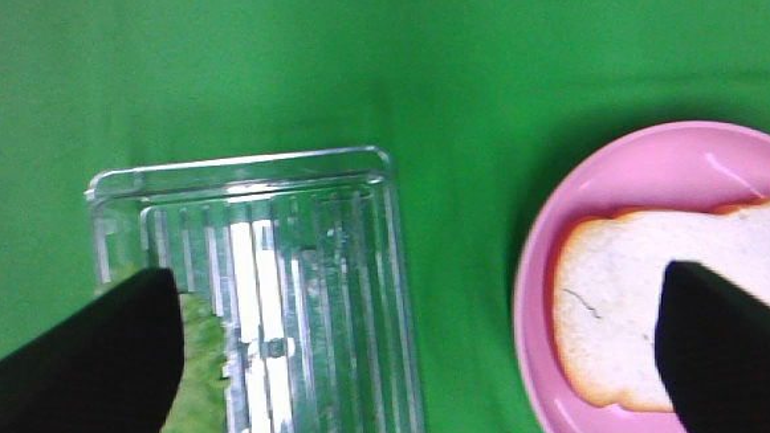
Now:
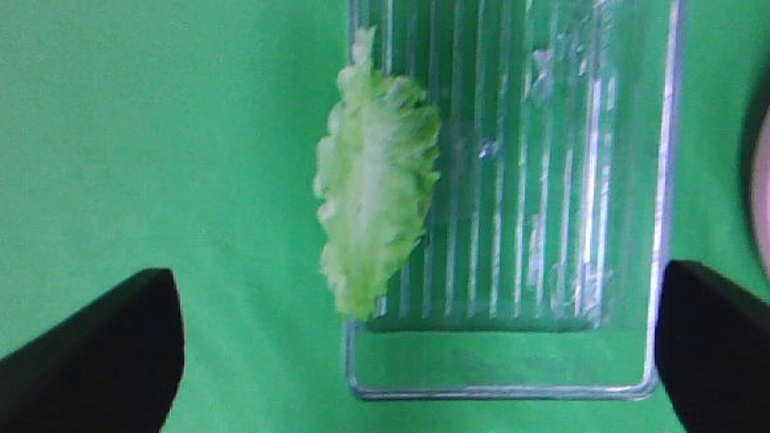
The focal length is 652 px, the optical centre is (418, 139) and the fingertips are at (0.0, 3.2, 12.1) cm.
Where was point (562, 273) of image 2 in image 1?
out of view
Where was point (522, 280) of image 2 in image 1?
out of view
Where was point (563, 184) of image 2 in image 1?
[350, 370]
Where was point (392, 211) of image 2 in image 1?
[182, 427]
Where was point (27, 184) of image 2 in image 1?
out of view
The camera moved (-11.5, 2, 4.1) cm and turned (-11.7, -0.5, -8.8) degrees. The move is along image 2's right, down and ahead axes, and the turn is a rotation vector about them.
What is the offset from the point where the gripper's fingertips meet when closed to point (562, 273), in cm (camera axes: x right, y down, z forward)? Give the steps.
In image 1: out of view, so can't triangulate
Depth ≈ 32.2 cm
Right of the camera = (x - centre x) * depth / focal length = (562 - 418) * 32.2 / 652 = 7.1 cm
Down from the camera = (y - centre y) * depth / focal length = (273 - 139) * 32.2 / 652 = 6.6 cm
Offset = (right, down, depth) - fingertips = (7.1, 6.6, 32.2) - (0.0, 3.2, 12.1) = (7.1, 3.4, 20.1) cm
Would the fingertips close on that exact spot? no
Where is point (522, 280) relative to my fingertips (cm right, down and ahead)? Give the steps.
In image 1: out of view, so can't triangulate
Depth ≈ 32.1 cm
Right of the camera = (x - centre x) * depth / focal length = (522 - 418) * 32.1 / 652 = 5.1 cm
Down from the camera = (y - centre y) * depth / focal length = (280 - 139) * 32.1 / 652 = 6.9 cm
Offset = (right, down, depth) - fingertips = (5.1, 6.9, 32.1) - (0.0, 3.2, 12.1) = (5.1, 3.7, 20.0) cm
Would the fingertips close on that exact spot? no
